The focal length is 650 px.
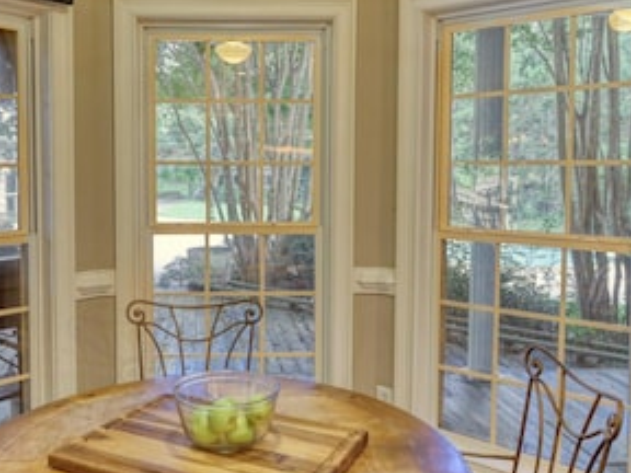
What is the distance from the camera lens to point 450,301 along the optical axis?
2878mm

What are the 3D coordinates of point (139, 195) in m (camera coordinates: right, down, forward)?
(-0.77, -0.18, 2.76)

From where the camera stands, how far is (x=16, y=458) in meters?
1.43

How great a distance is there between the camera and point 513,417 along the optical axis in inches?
110

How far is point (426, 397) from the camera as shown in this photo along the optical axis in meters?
2.90

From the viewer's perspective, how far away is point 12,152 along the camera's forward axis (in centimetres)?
251

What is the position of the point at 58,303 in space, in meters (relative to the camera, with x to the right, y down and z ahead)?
(-1.07, 0.27, 2.61)

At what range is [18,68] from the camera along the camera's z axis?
249 cm

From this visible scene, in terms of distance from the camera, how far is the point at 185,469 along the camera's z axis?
4.46ft

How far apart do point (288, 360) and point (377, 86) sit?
4.21 ft

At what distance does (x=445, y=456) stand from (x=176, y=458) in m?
0.61

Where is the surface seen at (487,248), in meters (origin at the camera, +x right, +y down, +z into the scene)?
(0.69, 0.04, 2.78)

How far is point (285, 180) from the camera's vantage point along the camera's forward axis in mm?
2870

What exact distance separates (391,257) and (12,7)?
1.86m

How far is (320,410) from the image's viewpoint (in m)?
1.78

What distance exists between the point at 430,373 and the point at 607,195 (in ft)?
3.33

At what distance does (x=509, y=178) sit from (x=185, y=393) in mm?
1687

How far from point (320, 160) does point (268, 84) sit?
408mm
